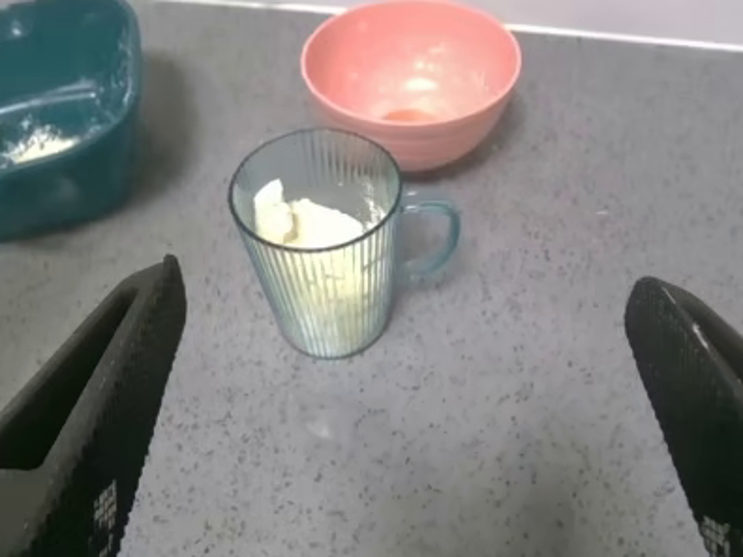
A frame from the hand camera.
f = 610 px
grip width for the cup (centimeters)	10.6
